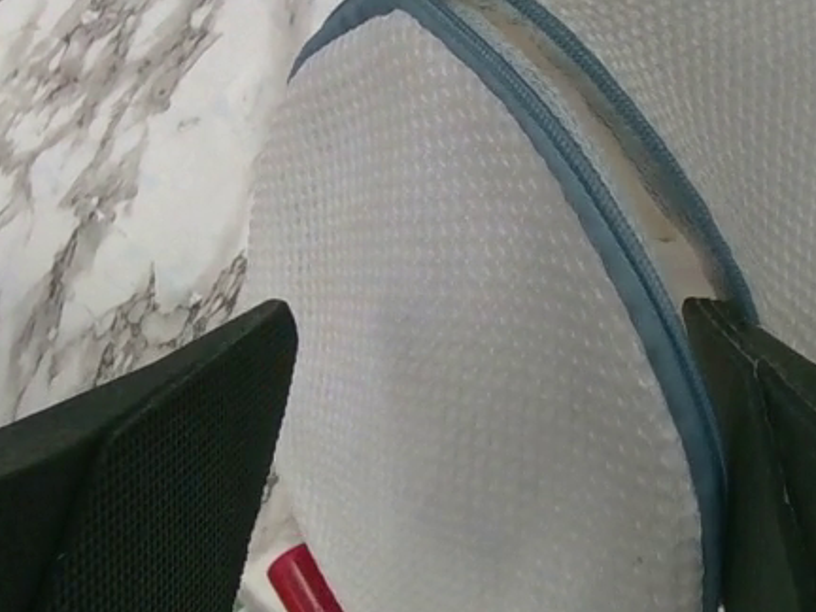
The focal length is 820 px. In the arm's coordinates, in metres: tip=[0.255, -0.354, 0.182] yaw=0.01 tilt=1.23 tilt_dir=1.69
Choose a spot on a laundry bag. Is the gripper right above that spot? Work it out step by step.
Laundry bag: at (473, 374)
Spot straight below the gripper: (485, 316)
Gap right in the image ≈ -0.005 m
Gap up in the image ≈ -0.010 m
Image right, in the arm's axes = (cos(yaw), sin(yaw)) = (cos(0.01), sin(0.01)) = (1.000, 0.010)
Image up, in the arm's axes = (-sin(yaw), cos(yaw)) = (-0.010, 1.000)
Move = gap right × image right + gap up × image up = -0.005 × (1.000, 0.010) + (-0.010) × (-0.010, 1.000) = (-0.005, -0.010) m
New position = tip + move = (0.255, -0.354) + (-0.005, -0.010) = (0.250, -0.364) m
Length of the move = √((-0.005)² + (-0.010)²) = 0.011 m
Lined up (within 0.02 m)? 0.011 < 0.02, so yes
